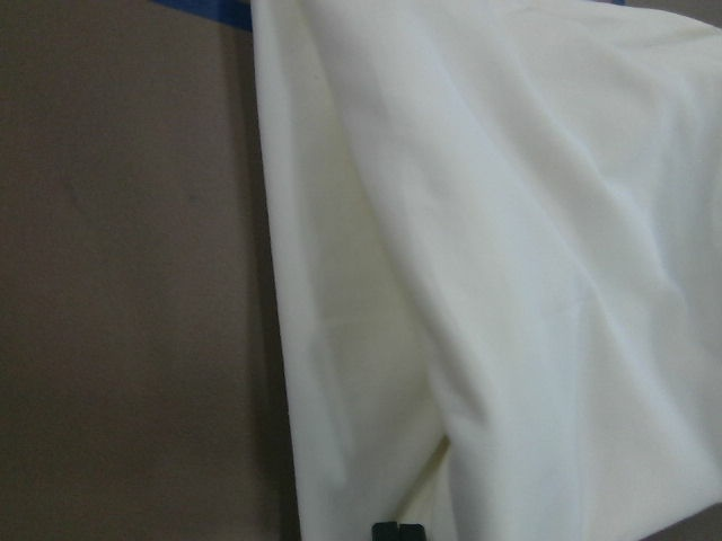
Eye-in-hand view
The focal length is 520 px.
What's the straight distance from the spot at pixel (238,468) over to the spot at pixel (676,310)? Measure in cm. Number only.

22.6

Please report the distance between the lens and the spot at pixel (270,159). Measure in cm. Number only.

18.5

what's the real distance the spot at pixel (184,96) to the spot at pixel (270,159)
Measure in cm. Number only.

3.4

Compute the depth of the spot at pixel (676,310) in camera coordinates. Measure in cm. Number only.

26.6

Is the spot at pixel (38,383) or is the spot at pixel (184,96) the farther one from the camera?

spot at pixel (184,96)

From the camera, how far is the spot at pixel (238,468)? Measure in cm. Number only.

17.0

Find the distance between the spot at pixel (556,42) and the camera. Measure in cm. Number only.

25.4

